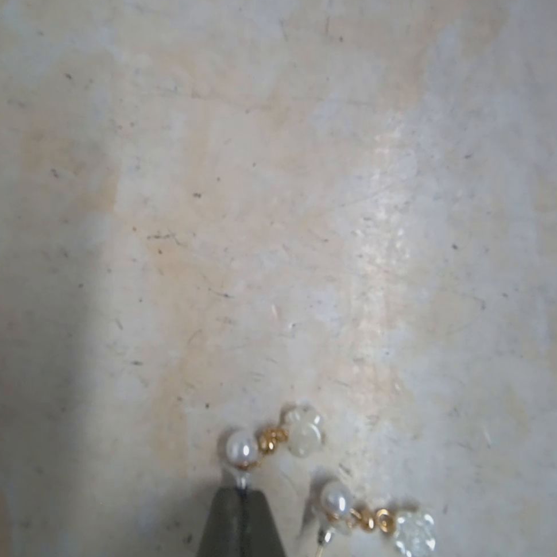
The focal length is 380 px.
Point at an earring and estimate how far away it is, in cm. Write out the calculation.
Pixel: (408, 526)
Opposite edges: (319, 526), (425, 513)
Size in pixels = sqrt((425 - 319)^2 + (526 - 513)^2) = 107 px
Actual size: about 2.7 cm
Depth = focal length * actual size / size in pixels = 380 * 2.7 / 107 = 9.6 cm
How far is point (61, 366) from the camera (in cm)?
9.2
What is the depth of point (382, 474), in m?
0.096
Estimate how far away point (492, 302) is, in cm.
9.9
